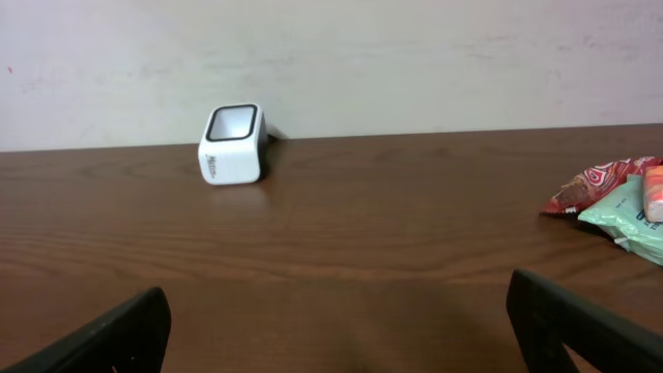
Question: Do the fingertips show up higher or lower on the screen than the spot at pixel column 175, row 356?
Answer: higher

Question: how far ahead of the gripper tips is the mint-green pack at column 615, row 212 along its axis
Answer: 8.1 in

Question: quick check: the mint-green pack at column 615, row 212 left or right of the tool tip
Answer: right

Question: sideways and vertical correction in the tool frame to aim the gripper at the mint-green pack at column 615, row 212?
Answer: right: 10.6 in and down: 3.3 in

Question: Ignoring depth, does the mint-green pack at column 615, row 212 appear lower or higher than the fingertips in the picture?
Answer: higher

